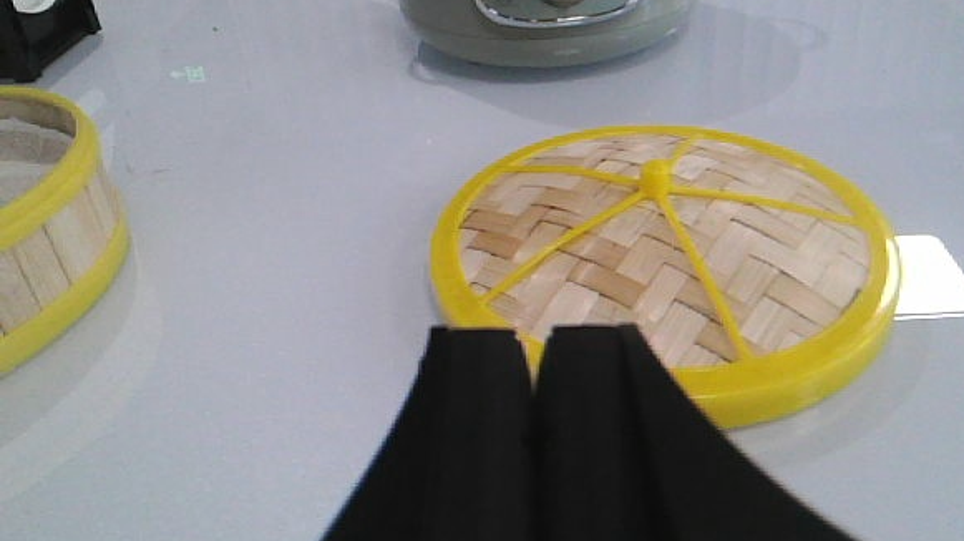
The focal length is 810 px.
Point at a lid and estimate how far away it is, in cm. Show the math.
Pixel: (714, 239)
Edges: (460, 192), (887, 330)
Apparent size = √((887 - 460)² + (330 - 192)²) = 449 px
Real size ≈ 21.4 cm
Distance from the camera = focal length × real size / apparent size = 810 × 21.4 / 449 = 38.6 cm
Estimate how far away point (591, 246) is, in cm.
36.3
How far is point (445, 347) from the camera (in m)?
0.109
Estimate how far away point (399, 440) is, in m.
0.091
